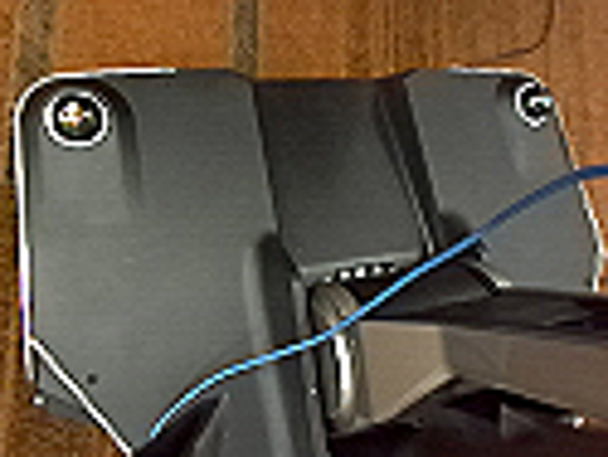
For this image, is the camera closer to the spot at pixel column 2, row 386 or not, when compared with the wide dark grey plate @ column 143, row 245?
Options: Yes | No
No
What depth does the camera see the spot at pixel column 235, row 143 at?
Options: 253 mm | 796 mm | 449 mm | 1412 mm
449 mm
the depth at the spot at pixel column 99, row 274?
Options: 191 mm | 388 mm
388 mm
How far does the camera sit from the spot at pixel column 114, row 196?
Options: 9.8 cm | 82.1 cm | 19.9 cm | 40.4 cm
40.4 cm
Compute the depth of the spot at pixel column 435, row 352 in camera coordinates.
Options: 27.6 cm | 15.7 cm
27.6 cm
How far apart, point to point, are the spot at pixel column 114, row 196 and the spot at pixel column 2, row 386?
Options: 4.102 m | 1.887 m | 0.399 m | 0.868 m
0.399 m
